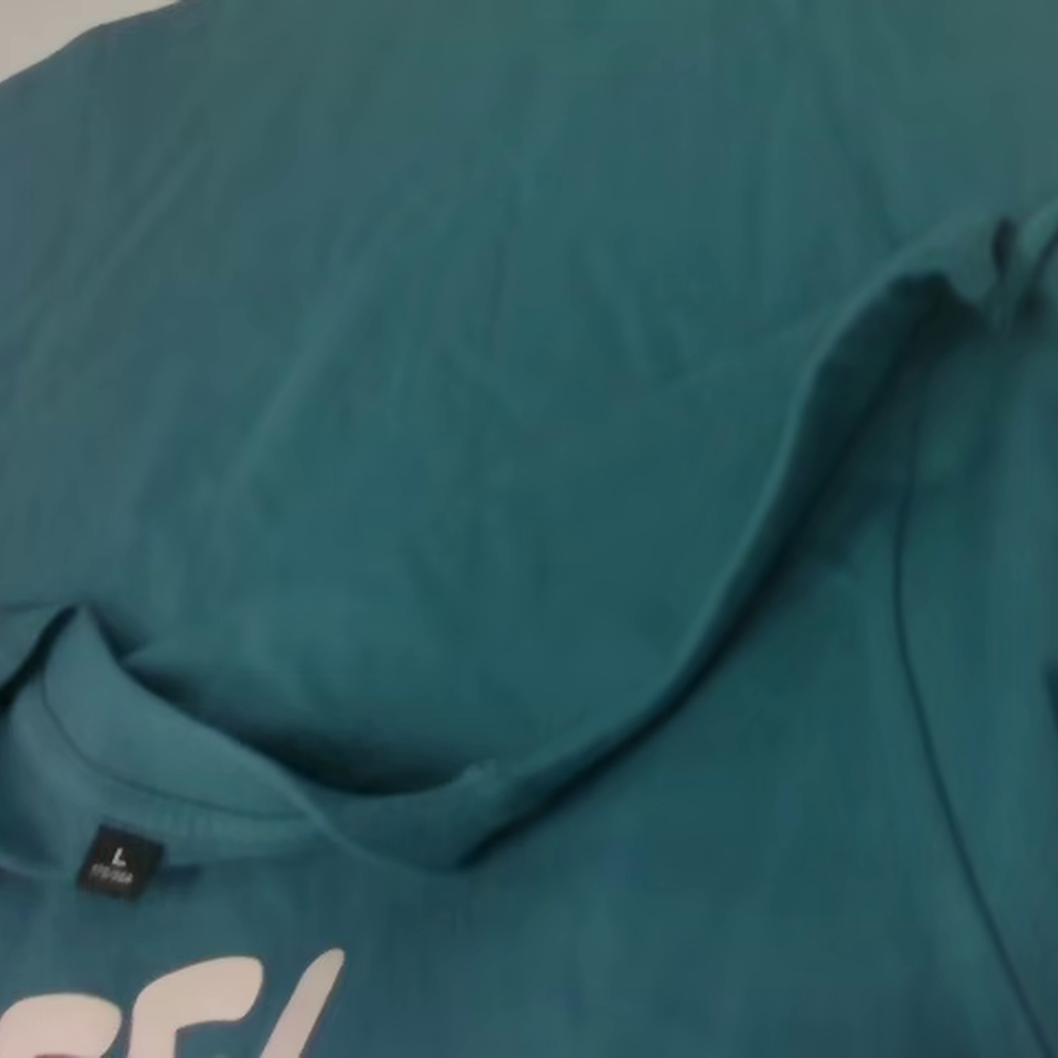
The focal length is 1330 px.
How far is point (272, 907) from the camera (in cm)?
28.9
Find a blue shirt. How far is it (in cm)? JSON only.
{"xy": [512, 331], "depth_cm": 34.5}
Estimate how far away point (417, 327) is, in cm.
36.3
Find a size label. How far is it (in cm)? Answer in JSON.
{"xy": [120, 856], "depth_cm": 30.7}
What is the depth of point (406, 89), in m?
0.417
